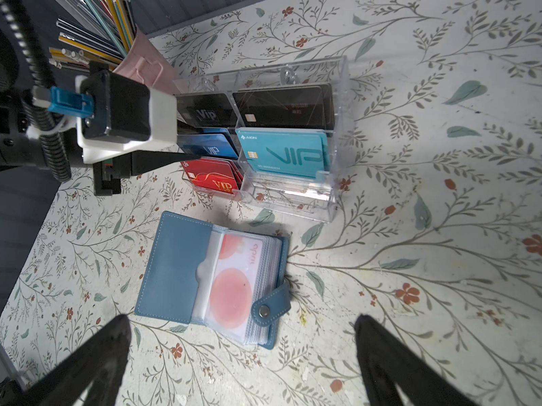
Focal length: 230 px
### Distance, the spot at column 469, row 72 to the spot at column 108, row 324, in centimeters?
33.5 cm.

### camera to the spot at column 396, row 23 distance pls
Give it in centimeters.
28.4 cm.

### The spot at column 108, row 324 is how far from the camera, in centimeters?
7.9 cm.

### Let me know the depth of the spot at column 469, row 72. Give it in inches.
9.4 in.

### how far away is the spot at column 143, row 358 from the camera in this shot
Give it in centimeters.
27.8 cm.

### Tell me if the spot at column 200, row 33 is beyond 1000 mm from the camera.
No.

